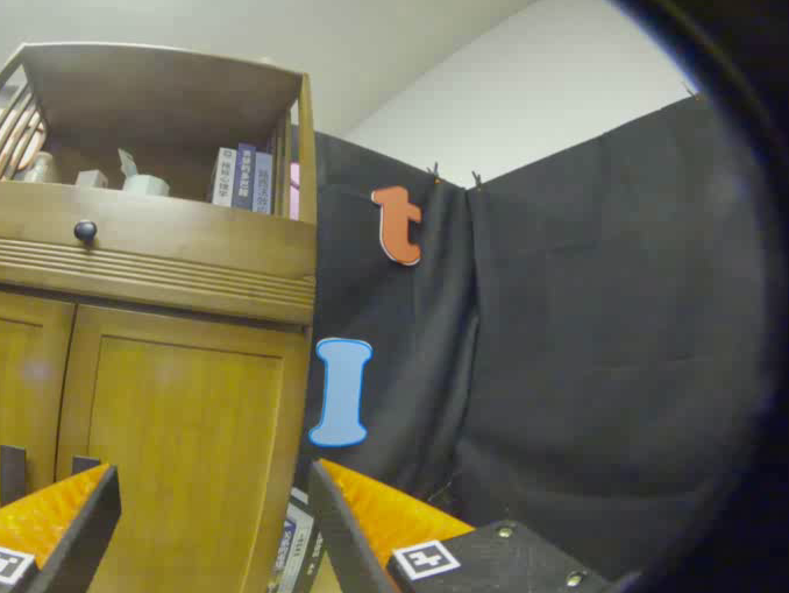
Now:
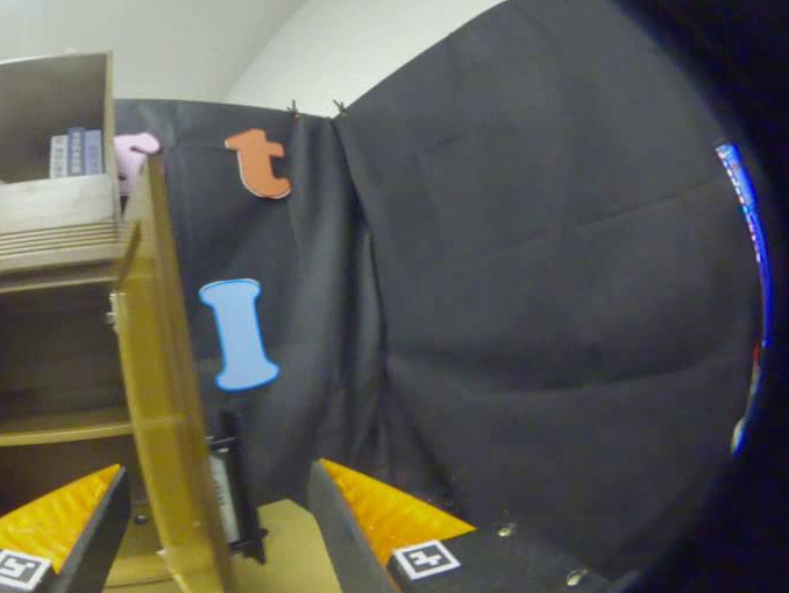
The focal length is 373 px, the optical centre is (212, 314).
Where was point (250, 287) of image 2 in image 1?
[363, 349]
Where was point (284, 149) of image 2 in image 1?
[421, 214]
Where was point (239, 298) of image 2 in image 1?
[350, 358]
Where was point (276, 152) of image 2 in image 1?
[414, 215]
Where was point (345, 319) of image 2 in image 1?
[436, 397]
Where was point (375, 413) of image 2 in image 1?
[430, 488]
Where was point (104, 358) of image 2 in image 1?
hidden
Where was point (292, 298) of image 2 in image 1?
[397, 369]
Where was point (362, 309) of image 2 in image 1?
[453, 390]
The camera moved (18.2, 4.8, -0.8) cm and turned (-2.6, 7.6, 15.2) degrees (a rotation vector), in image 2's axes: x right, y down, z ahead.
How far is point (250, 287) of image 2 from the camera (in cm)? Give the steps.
Same point in image 1: (363, 349)
Lens distortion: too large to triangulate
Depth: about 97.6 cm
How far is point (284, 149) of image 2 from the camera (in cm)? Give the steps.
Same point in image 1: (421, 214)
Lens distortion: too large to triangulate
Depth: about 113.1 cm
